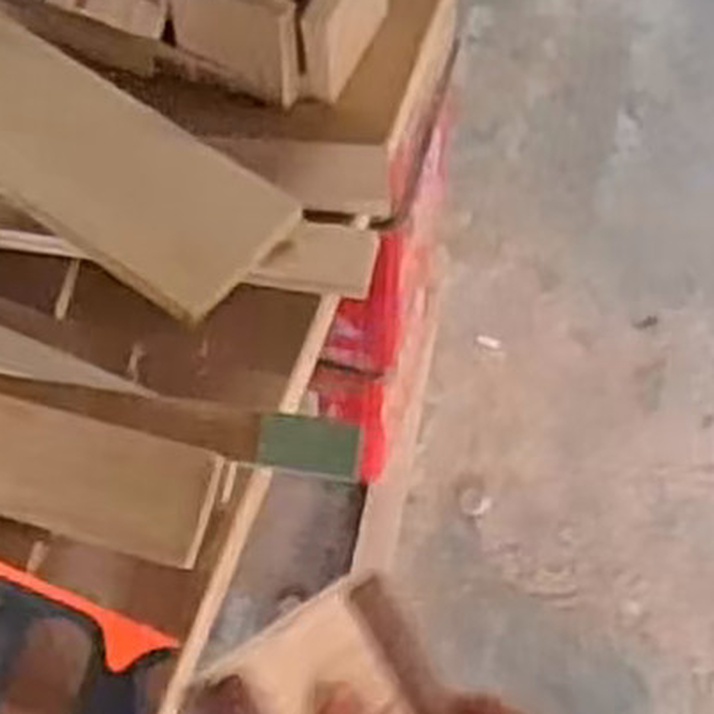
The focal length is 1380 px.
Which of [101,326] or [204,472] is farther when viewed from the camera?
[101,326]

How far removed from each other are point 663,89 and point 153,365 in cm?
123.9

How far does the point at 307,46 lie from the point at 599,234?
975 mm

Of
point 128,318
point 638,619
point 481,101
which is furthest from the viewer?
point 481,101

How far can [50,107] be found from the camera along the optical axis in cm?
80.5

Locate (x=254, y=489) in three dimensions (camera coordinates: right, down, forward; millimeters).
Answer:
(-57, 74, 765)

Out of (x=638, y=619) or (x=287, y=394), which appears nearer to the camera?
(x=287, y=394)

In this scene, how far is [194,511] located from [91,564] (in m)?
0.08

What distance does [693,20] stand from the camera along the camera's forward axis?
6.094 feet

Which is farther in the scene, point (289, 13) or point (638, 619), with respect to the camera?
point (638, 619)

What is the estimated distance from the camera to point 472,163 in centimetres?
177.0

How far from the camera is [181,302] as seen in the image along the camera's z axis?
29.52 inches

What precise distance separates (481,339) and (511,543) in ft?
0.83

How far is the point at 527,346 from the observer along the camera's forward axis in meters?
1.67

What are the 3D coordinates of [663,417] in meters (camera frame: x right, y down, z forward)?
(0.358, 0.070, 1.627)

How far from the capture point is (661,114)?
5.956 feet

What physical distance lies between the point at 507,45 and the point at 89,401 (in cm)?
124.9

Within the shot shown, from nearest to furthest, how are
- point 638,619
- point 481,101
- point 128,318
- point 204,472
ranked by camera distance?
point 204,472 → point 128,318 → point 638,619 → point 481,101

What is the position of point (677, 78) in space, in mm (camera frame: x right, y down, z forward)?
(427, -371, 1836)

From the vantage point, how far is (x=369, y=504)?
1575 mm

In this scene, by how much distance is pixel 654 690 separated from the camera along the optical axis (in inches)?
58.79

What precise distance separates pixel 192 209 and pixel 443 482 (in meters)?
0.86

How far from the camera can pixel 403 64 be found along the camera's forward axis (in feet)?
2.95
